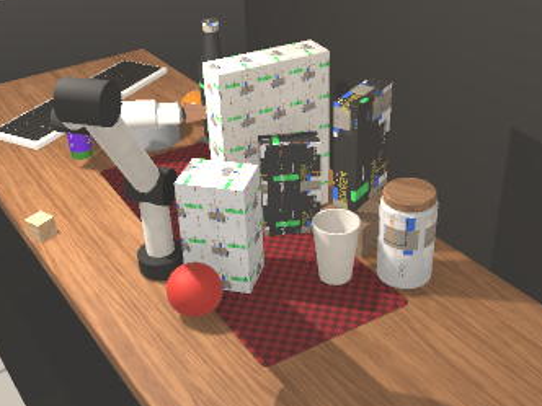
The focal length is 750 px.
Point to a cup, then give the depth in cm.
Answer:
(335, 245), 103.2 cm

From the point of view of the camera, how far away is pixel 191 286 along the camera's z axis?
0.988 meters

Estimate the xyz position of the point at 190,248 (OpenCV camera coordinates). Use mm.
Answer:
(-114, 64, 1054)

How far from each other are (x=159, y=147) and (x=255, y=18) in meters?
0.725

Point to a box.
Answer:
[289,181]

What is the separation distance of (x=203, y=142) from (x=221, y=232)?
480 millimetres

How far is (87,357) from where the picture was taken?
2.188 metres

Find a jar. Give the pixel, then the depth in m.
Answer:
[407, 232], 1.005 m

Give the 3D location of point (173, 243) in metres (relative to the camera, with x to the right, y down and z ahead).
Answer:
(-0.146, 0.061, 1.121)

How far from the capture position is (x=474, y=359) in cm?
94.1

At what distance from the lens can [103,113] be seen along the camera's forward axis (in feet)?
2.761

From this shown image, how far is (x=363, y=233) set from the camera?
1110 mm

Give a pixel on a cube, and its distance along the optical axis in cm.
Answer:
(41, 227), 119.0 cm

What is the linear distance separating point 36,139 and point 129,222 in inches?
14.29

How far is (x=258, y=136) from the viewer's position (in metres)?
1.135

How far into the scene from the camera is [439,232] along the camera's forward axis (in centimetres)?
166.4

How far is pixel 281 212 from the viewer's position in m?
1.170

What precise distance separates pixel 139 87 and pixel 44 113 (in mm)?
230
